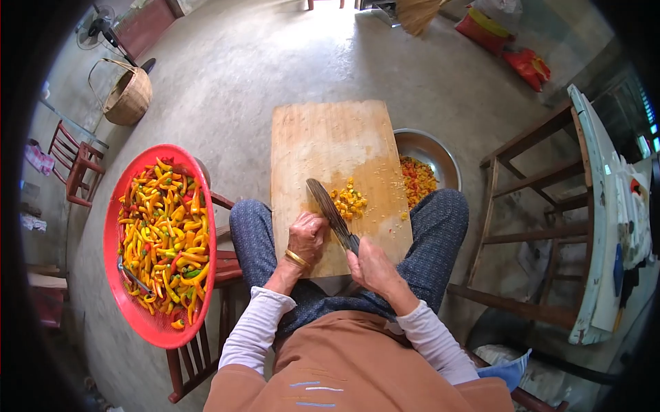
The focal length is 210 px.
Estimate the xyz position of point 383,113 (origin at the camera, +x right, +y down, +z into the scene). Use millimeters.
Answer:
(105, -261, 529)

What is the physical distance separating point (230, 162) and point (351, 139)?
577 mm

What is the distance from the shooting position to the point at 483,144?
0.895 m

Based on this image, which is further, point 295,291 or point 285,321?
point 295,291

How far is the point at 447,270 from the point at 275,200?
0.402m

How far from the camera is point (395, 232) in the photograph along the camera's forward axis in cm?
46.9

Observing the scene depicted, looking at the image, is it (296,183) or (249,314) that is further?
(296,183)

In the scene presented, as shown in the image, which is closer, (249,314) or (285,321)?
(249,314)

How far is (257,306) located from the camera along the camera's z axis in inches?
12.67

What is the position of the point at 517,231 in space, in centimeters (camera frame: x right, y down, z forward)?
(91.9, 11.8, 84.4)

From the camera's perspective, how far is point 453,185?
2.469ft

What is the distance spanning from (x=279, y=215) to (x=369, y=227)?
0.202 meters

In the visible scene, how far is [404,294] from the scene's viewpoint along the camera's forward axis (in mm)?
309

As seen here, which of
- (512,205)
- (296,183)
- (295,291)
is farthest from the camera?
(512,205)

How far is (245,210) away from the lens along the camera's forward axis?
403 mm

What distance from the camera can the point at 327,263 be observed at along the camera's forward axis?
17.45 inches

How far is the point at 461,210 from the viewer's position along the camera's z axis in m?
0.391

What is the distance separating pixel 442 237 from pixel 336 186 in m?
0.255

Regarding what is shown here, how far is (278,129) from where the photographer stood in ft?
1.634

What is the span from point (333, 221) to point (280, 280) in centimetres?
16.1

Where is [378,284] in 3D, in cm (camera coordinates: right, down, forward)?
(5.4, 12.1, 31.9)

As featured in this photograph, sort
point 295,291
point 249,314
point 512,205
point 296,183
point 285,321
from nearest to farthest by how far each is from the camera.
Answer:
point 249,314 → point 285,321 → point 295,291 → point 296,183 → point 512,205

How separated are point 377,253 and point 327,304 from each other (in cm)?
19.0
